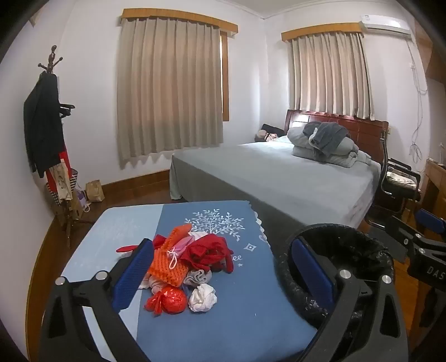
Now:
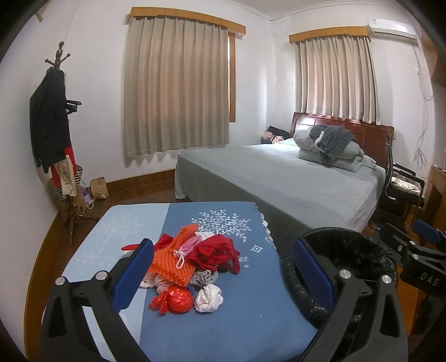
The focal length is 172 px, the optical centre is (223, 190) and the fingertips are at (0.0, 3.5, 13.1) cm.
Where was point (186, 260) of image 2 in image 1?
[179, 260]
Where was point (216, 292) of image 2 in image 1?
[209, 291]
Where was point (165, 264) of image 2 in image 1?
[158, 265]
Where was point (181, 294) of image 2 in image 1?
[175, 294]
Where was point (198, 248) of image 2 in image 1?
[190, 248]
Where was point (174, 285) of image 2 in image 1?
[168, 285]
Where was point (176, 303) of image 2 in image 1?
[170, 304]
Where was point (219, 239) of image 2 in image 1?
[212, 239]
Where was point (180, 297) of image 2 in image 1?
[174, 297]
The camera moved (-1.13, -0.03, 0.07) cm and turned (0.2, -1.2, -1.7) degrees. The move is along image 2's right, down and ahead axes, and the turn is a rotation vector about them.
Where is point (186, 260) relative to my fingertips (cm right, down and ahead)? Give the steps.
Same point in image 1: (179, 260)
Lens distortion: small
With the camera's turn undone = (179, 260) rotated by (-0.2, 1.2, 1.7) degrees = (181, 259)
Disparity in x = 181 - 186 = -5 px, too small to triangulate
Depth: about 30.7 cm
Right of the camera: about -7.0 cm
Down from the camera: about 13.6 cm
Offset = (right, down, depth) - fingertips = (-7.0, 13.6, 30.7) - (0.0, 3.5, 13.1) = (-7.0, 10.1, 17.6) cm
Would closing now pinch that exact spot? no
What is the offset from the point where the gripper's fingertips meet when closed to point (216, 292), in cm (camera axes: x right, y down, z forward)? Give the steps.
Same point in image 1: (209, 291)
Lens distortion: too large to triangulate
Depth: about 25.8 cm
Right of the camera: about -1.2 cm
Down from the camera: about 17.7 cm
Offset = (right, down, depth) - fingertips = (-1.2, 17.7, 25.8) - (0.0, 3.5, 13.1) = (-1.2, 14.2, 12.7) cm
Would closing now pinch that exact spot? no
